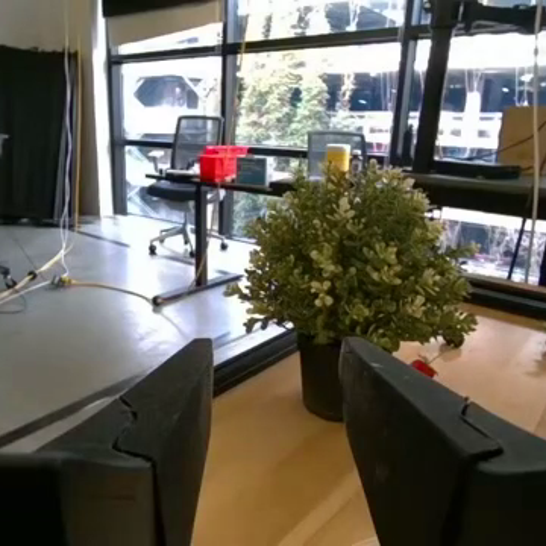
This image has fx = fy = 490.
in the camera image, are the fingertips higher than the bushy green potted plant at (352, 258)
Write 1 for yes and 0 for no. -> 0.
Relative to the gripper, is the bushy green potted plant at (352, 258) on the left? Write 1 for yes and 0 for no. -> 0
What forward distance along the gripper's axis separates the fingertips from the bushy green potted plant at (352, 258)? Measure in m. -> 0.242 metres along the approach axis.
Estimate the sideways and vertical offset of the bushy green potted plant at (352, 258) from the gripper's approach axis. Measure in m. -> It's 0.074 metres right and 0.053 metres down in the gripper's frame.
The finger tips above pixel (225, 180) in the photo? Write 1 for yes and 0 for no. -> 0.
